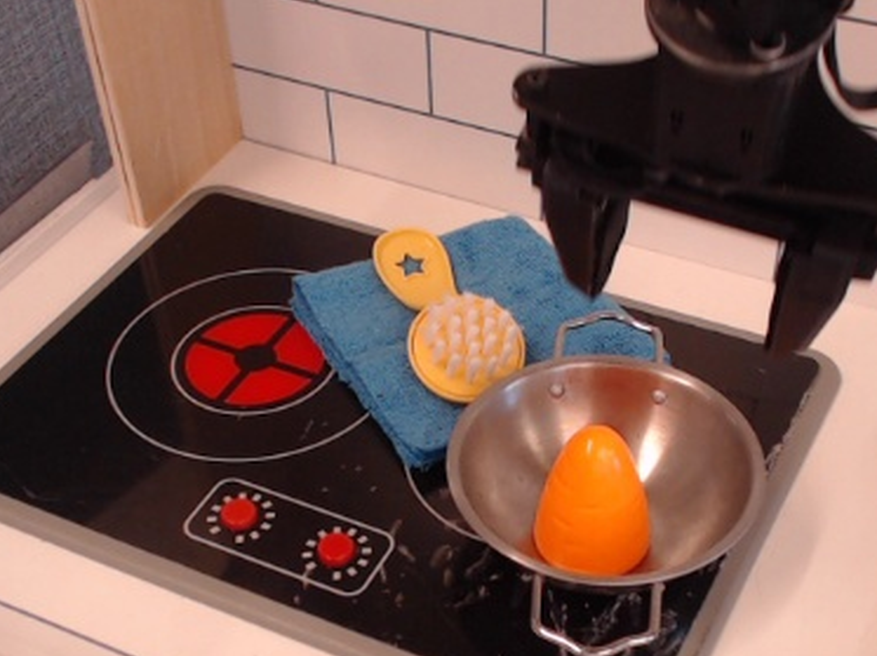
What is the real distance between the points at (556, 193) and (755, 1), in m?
0.089
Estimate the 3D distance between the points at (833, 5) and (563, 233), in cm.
10.6
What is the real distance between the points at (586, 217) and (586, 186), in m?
0.009
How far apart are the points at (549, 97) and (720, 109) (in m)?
0.049
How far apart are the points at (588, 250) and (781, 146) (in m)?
0.059
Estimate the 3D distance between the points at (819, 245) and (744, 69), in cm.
6.7
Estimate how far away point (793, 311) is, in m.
0.365
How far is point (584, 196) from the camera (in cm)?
35.4
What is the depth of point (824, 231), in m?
0.342
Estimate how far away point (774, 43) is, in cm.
29.1
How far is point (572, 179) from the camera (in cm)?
35.2
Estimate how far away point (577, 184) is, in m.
0.352
